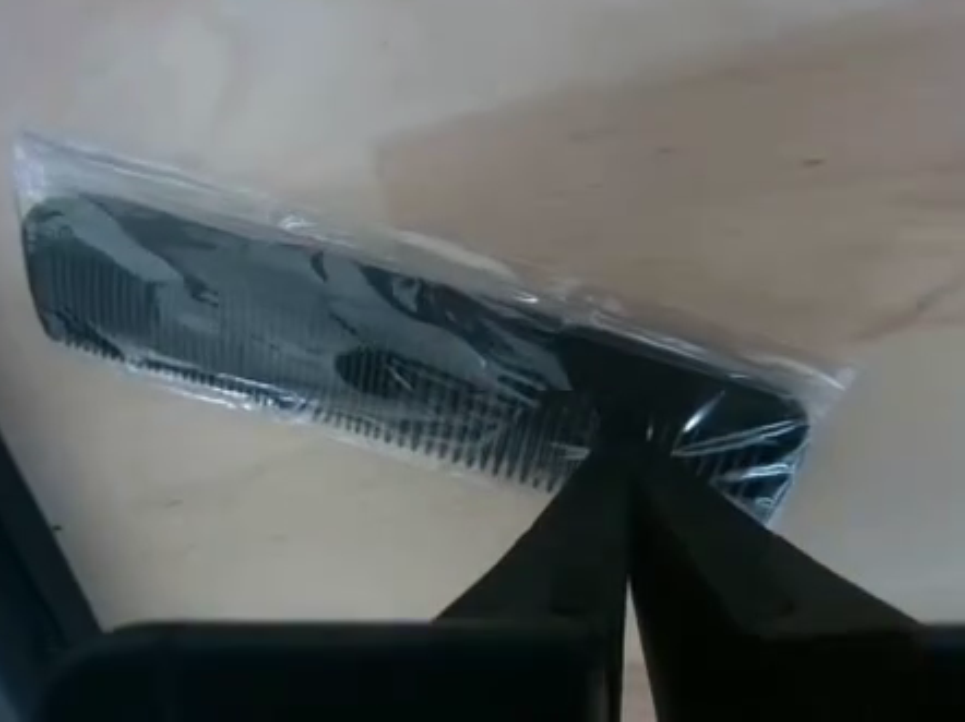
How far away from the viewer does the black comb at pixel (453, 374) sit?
9.8 cm

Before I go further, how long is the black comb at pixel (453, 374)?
11.5 cm

